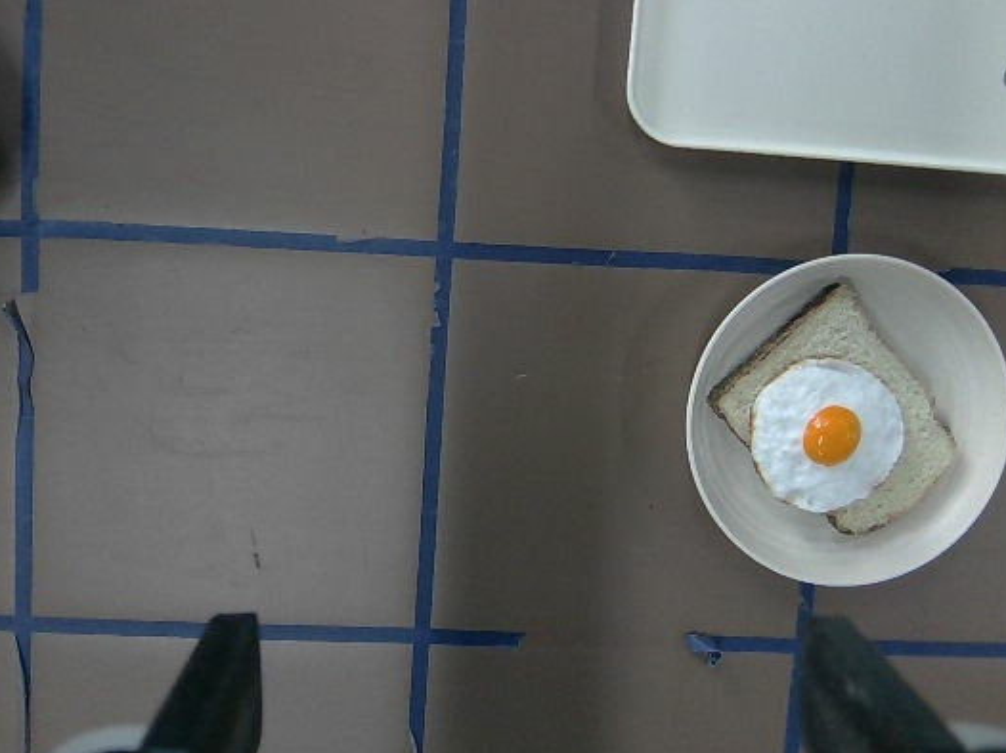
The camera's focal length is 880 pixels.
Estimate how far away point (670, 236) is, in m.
0.534
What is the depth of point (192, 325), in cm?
52.5
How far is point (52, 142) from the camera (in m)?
0.512
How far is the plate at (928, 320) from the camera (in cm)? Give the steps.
Actual size ~ 19.9 cm
Edges: (850, 255), (850, 585)
Apparent size = 585 - 255 = 330 px
Depth = focal length * actual size / apparent size = 880 * 19.9 / 330 = 53.1 cm
